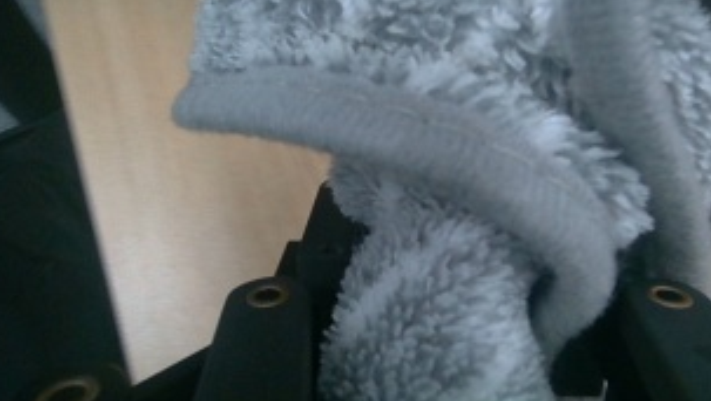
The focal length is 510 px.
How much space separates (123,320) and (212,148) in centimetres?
7.1

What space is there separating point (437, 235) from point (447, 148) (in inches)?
0.47

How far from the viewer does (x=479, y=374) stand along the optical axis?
0.205 ft

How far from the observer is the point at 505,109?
0.215ft

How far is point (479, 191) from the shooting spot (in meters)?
0.064

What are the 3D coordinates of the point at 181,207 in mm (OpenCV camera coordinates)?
(-66, 3, 201)

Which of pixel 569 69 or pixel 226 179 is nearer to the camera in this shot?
pixel 569 69

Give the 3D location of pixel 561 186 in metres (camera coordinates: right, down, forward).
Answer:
(0.027, -0.002, 0.065)

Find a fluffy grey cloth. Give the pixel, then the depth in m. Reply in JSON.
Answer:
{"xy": [458, 137], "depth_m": 0.064}

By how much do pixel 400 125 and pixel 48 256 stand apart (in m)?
0.286

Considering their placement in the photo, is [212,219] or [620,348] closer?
[620,348]

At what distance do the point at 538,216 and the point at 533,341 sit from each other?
0.017 meters

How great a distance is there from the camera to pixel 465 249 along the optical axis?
6.6 centimetres

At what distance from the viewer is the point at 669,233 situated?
2.89 inches

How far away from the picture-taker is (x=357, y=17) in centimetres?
6.9

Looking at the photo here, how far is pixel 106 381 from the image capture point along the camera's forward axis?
0.208ft

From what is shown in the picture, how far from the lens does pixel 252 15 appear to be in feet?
0.236
